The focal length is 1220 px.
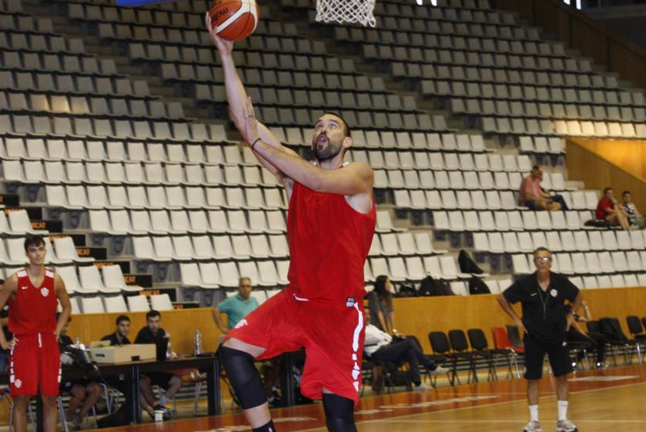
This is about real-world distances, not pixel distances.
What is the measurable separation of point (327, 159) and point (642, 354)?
16045mm

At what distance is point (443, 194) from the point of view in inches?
844

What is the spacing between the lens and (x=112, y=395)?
14.0 m

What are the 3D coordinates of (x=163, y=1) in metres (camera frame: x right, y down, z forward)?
(-0.93, -1.25, 7.10)

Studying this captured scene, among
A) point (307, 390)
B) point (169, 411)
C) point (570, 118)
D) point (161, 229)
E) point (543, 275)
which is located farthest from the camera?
point (570, 118)

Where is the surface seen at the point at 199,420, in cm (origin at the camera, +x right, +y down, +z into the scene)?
(-134, 220, 1313)

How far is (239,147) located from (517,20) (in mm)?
11559

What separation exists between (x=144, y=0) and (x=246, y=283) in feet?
23.8

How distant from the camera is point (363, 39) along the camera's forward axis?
25690 millimetres

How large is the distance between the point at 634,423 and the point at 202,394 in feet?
21.0

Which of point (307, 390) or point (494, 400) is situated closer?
point (307, 390)

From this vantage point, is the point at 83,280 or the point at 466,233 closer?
the point at 83,280

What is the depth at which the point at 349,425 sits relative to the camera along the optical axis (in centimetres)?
590

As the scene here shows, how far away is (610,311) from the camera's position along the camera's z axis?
66.1 ft

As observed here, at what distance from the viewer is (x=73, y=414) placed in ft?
42.8

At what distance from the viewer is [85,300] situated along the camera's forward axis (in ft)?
47.9

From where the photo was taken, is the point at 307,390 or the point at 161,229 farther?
the point at 161,229

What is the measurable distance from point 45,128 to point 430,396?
7197 millimetres

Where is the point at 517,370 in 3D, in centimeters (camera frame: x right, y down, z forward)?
(292, 231, 1825)

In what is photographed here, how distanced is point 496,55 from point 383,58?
9.47 feet

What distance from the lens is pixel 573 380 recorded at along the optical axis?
1655cm

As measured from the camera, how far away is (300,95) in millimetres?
22074

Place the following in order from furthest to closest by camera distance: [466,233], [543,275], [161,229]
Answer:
1. [466,233]
2. [161,229]
3. [543,275]
